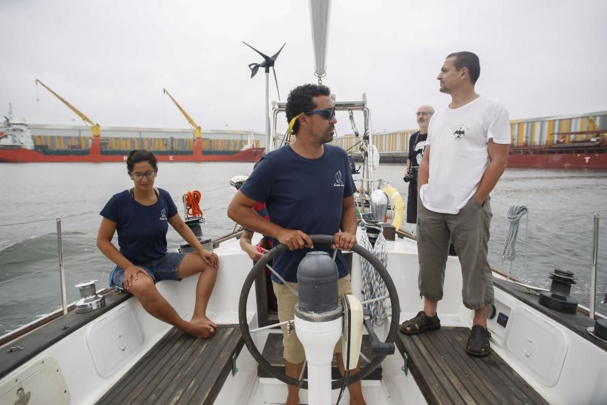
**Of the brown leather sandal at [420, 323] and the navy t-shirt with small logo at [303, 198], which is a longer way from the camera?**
brown leather sandal

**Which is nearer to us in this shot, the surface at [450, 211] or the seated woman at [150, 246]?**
surface at [450, 211]

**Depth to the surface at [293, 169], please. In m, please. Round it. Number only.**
1.79

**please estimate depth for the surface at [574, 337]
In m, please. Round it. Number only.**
1.89

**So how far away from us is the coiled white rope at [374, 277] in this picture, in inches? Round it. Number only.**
106

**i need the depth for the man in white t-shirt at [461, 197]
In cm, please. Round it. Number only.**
213

